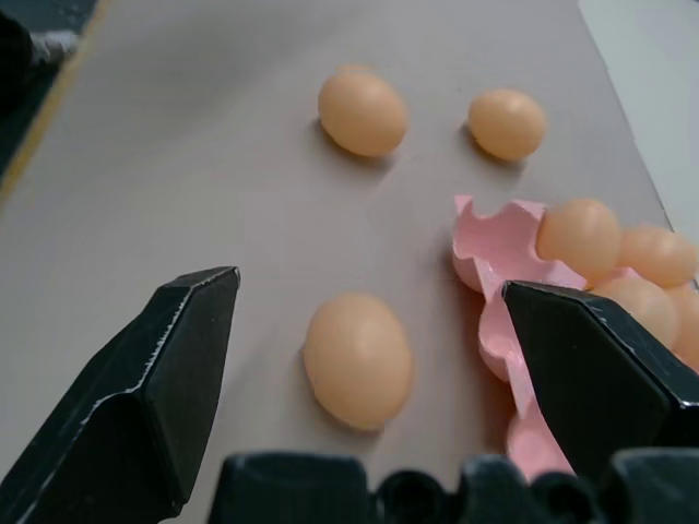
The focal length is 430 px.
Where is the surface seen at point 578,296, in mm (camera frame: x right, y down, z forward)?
(42, 6, 77)

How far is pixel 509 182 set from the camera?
268 millimetres

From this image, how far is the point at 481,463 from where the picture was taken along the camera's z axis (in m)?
0.055

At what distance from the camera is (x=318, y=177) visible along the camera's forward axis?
0.716 feet

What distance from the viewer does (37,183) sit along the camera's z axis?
0.561ft

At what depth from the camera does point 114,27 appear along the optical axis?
0.761 ft

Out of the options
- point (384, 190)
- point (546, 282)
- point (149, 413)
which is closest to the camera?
point (149, 413)

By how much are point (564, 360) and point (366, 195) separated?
0.512 feet

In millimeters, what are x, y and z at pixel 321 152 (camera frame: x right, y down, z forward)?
(-12, -57, 227)

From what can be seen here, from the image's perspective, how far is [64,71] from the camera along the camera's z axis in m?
0.207

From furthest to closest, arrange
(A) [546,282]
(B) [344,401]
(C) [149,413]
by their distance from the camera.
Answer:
(A) [546,282] → (B) [344,401] → (C) [149,413]

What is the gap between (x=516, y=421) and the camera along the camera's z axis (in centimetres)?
15.3

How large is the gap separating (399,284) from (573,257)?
85mm

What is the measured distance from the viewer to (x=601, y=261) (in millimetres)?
204

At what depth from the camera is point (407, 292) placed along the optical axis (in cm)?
19.9

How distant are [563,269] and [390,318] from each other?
0.095m

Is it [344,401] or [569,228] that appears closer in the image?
[344,401]

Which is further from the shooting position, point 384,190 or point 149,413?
point 384,190

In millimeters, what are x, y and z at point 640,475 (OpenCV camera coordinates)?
(34, 25, 49)

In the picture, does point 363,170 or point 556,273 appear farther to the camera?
point 363,170

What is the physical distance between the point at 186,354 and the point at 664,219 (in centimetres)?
35.3

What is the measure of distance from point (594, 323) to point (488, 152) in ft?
0.745

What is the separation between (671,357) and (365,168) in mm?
185
